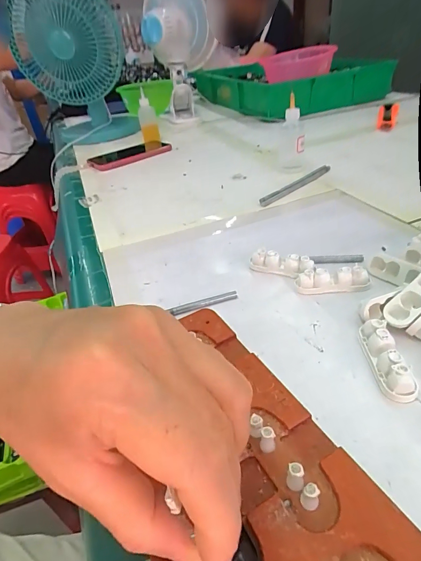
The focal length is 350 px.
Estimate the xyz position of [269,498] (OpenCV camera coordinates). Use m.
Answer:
(0.026, 0.099, 0.157)

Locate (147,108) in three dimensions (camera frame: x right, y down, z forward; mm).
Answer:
(-135, -371, 751)

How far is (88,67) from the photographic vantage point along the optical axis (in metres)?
0.77

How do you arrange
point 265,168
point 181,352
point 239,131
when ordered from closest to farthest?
point 181,352 → point 265,168 → point 239,131

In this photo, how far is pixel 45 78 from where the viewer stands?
791 mm

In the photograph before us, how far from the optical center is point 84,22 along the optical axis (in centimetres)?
73.4

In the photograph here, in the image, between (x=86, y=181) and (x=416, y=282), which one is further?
(x=86, y=181)

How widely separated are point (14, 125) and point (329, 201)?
5.492ft

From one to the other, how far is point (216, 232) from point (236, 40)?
255.6cm

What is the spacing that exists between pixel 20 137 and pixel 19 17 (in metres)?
0.99

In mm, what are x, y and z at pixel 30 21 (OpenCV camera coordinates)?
(-389, -559, 752)

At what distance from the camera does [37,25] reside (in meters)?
0.76

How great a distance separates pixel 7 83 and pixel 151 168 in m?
1.47

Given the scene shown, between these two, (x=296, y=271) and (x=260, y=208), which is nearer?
(x=296, y=271)

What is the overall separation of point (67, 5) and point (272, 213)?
26.24 inches

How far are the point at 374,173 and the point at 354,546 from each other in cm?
49.2

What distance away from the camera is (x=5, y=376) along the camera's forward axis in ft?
0.38

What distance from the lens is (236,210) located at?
458 mm

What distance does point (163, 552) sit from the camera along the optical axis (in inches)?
4.66

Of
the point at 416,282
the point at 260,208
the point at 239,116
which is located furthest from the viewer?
the point at 239,116

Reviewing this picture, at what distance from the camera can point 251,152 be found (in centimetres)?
64.8

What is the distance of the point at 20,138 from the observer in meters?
1.61

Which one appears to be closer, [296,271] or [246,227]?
[296,271]
